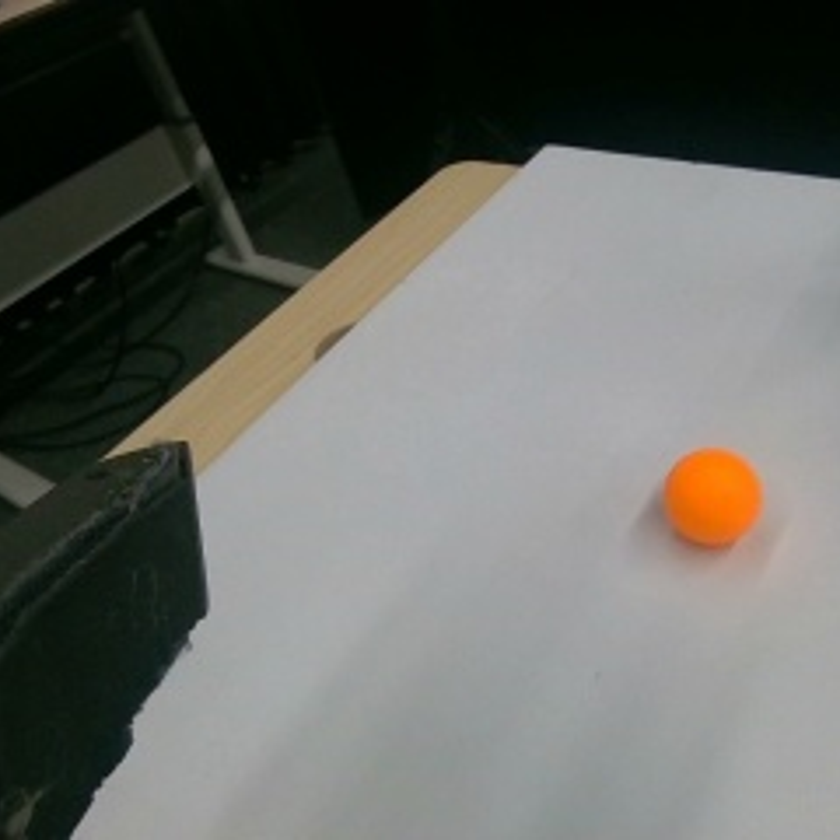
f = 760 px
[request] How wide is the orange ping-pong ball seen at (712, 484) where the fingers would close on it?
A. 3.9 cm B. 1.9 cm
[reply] A.
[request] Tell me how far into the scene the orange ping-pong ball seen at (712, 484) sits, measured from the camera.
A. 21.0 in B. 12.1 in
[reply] B.
